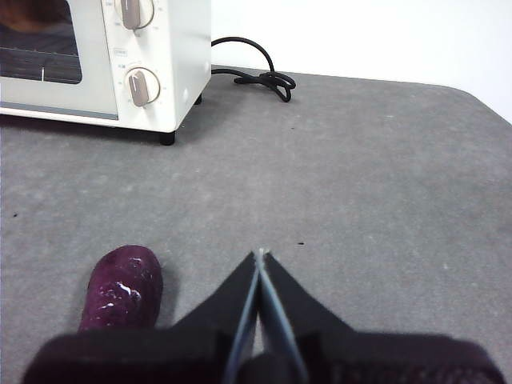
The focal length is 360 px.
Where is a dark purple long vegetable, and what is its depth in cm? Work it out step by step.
Location: (125, 287)
Edge pixels: (88, 288), (162, 288)
Apparent size = 162 − 88 = 74 px
Physical size ≈ 4.3 cm
Depth = focal length × physical size ÷ apparent size = 360 × 4.3 ÷ 74 = 20.9 cm
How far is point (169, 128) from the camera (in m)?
0.407
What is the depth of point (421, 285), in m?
0.290
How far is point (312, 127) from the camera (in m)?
0.528
